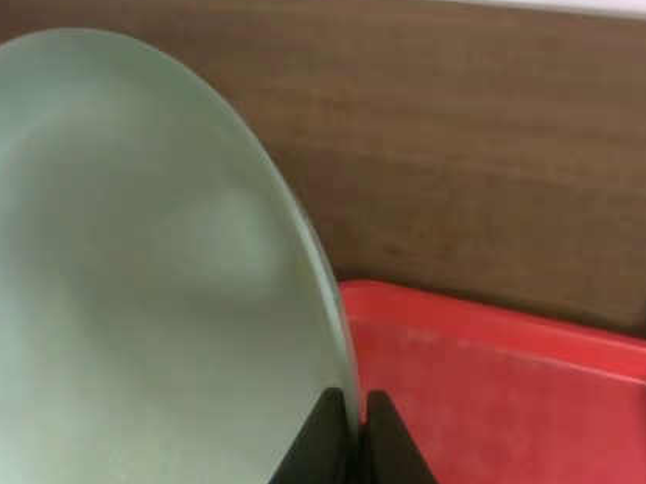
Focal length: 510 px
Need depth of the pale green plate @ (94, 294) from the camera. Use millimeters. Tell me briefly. The pale green plate @ (94, 294) sits about 127 mm away.
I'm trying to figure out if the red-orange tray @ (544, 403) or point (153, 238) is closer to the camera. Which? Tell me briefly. Point (153, 238) is closest.
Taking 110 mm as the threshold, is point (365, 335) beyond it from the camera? yes
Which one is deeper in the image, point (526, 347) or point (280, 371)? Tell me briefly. That would be point (526, 347).
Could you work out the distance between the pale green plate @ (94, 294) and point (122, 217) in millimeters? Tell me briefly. The distance is about 22 mm.
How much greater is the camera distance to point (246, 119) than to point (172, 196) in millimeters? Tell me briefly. Point (246, 119) is 228 mm farther back.
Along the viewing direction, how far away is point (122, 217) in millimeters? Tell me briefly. It's roughly 120 mm from the lens.
